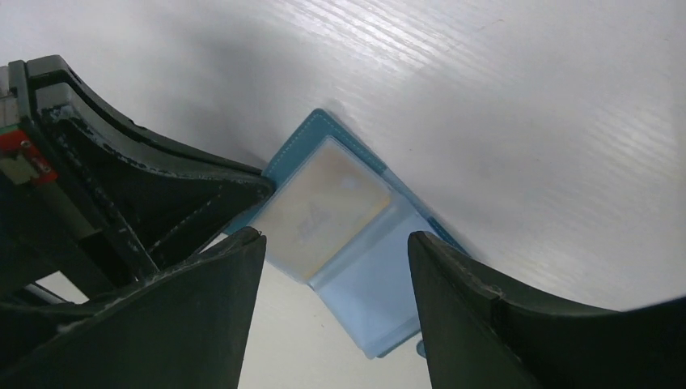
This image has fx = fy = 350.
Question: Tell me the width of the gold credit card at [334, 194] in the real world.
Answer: 5.6 centimetres

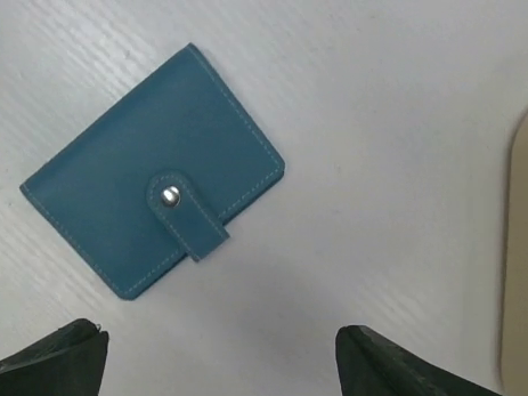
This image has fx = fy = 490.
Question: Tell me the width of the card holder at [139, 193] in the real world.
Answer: 10.3 centimetres

